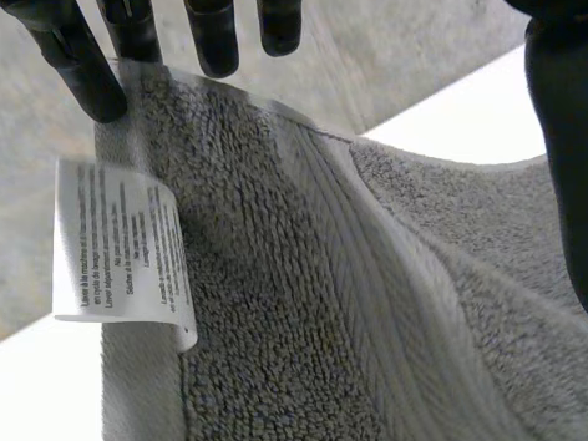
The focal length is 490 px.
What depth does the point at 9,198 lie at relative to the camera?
1.677ft

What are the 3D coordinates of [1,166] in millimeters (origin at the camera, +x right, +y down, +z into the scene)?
(-301, -56, 503)

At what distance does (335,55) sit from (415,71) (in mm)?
111

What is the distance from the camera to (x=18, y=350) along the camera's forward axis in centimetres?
47.9

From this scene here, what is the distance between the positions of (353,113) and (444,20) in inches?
6.69

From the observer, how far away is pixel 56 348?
0.439 m

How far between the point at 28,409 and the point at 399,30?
1.831ft

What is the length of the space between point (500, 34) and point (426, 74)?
123mm

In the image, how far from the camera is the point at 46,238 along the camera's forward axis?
53.1cm

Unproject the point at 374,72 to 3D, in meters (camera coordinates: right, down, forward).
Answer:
(0.099, -0.182, 0.610)

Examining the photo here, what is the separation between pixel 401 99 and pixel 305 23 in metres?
0.155

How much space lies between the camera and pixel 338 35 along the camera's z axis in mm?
586

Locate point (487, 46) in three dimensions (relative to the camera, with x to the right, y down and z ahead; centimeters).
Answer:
(25.7, -23.1, 65.3)

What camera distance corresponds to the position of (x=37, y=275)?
1.756 ft

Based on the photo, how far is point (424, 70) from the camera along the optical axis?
2.068 feet

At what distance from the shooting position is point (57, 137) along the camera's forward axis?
1.684 feet

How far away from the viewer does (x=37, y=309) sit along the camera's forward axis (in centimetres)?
54.1

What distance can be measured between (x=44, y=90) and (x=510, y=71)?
0.528 metres
